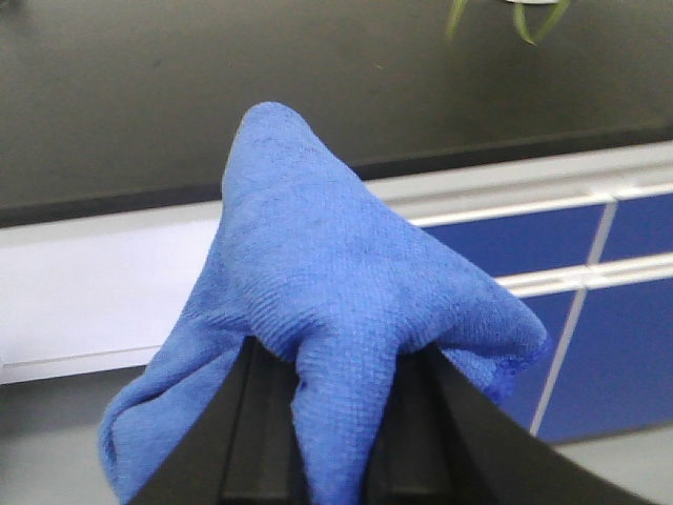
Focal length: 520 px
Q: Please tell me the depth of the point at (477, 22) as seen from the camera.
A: From the lens, the point at (477, 22) is about 71.8 cm away.
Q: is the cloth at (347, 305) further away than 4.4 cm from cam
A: yes
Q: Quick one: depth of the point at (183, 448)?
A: The point at (183, 448) appears at a camera distance of 7.6 cm.
